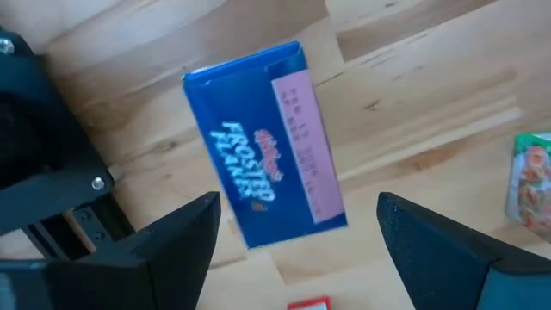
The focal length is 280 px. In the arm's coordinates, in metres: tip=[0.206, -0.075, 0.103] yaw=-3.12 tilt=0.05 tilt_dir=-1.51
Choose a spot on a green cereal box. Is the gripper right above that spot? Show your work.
Green cereal box: at (529, 199)
Going straight down, the gripper lands at: (291, 136)
Gap right in the image ~ 0.183 m
Gap up in the image ~ -0.044 m
Image right, in the arm's axes = (cos(yaw), sin(yaw)) = (cos(-3.12), sin(-3.12)) = (-1.000, -0.022)
Image up, in the arm's axes = (-sin(yaw), cos(yaw)) = (0.022, -1.000)
Move = gap right * image right + gap up * image up = 0.183 * (-1.000, -0.022) + (-0.044) * (0.022, -1.000) = (-0.184, 0.040) m
Target = tip + move = (0.206, -0.075) + (-0.184, 0.040) = (0.022, -0.035) m
Distance to move = sqrt((-0.184)**2 + 0.040**2) = 0.188 m
Lined up (within 0.02 m)? 0.188 >= 0.02, so no
